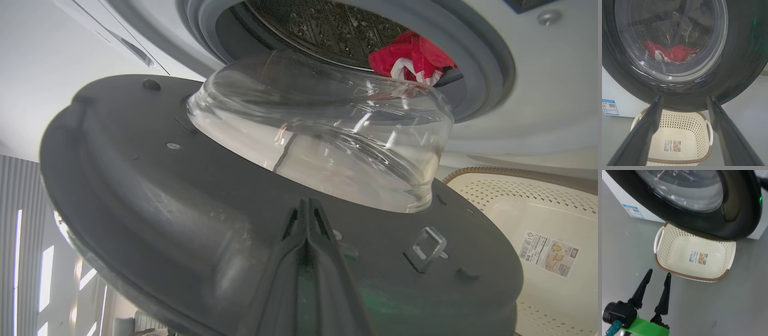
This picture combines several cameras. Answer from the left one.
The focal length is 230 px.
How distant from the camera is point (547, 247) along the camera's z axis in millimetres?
397
